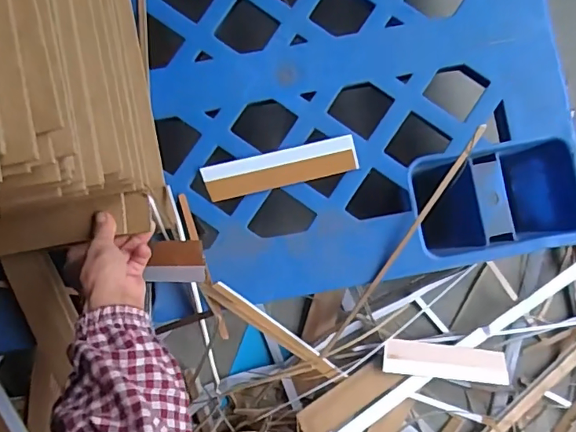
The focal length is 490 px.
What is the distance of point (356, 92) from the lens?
71.6 centimetres

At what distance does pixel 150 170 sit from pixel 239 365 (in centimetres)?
31.1

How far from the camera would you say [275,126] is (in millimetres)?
677

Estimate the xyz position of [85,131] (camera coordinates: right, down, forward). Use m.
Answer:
(-0.159, -0.067, 0.385)

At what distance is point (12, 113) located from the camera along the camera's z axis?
0.897ft

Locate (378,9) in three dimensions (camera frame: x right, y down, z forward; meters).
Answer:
(0.109, -0.247, 0.587)

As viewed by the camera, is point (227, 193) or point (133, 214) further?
point (227, 193)

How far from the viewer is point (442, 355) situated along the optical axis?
26.29 inches

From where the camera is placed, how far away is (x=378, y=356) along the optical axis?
65.8cm

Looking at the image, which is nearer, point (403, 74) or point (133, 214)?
point (133, 214)

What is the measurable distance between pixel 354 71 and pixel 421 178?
15.2cm

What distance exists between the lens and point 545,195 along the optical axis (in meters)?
0.637

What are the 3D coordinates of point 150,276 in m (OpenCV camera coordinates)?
(-0.139, 0.061, 0.493)

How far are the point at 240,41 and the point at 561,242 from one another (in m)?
0.497

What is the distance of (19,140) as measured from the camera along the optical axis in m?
0.274

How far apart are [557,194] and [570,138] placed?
7.4 centimetres

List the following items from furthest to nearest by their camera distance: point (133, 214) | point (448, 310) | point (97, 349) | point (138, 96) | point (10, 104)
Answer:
point (448, 310), point (138, 96), point (133, 214), point (97, 349), point (10, 104)

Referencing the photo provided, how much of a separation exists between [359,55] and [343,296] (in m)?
0.329

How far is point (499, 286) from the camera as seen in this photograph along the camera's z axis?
2.238 feet

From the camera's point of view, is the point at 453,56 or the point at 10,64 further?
the point at 453,56

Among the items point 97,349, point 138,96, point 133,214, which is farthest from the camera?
point 138,96

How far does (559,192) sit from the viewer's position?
610 millimetres

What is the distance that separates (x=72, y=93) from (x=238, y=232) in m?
0.249
